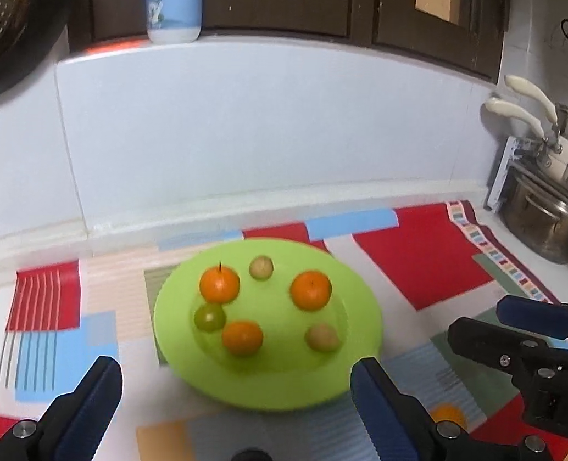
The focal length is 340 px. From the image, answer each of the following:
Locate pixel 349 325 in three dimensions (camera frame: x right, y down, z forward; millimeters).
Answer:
(64, 89, 312)

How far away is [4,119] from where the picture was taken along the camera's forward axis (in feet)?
0.80

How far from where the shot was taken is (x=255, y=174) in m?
0.41

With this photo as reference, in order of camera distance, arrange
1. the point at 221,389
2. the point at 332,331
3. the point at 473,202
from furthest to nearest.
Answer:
the point at 473,202 → the point at 332,331 → the point at 221,389

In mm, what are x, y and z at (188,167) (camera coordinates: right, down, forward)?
(-106, -73, 367)

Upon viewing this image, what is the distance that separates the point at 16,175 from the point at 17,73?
0.12 meters

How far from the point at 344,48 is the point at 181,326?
382 mm

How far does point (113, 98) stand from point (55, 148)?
8.2cm

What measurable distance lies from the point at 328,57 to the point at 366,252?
248 mm

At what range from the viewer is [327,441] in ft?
0.72

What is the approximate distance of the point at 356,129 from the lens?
0.43 m

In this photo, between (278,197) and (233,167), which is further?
(278,197)

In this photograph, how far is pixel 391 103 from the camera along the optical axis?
428 millimetres

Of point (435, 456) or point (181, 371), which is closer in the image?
point (435, 456)

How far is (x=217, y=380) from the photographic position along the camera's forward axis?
243 millimetres

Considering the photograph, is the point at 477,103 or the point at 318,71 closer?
the point at 318,71

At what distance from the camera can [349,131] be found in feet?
1.40

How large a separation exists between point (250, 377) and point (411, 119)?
408 mm

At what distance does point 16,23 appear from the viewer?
0.583ft

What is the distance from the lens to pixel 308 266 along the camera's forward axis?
1.235ft

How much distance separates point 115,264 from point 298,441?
0.27 m

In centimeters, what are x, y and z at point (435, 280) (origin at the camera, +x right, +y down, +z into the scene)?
(19.7, 5.8, 40.1)

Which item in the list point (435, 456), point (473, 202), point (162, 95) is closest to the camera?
point (435, 456)
